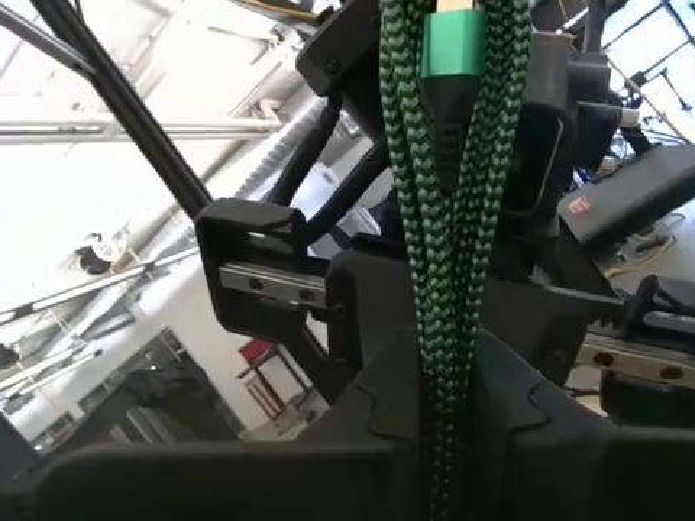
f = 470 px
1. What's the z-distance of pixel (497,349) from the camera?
Approximately 86 mm
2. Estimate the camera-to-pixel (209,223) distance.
Approximately 176 mm
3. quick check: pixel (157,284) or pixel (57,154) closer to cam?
Pixel (57,154)
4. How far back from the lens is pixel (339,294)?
Approximately 156 mm
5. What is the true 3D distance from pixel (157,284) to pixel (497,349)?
Approximately 5564 mm
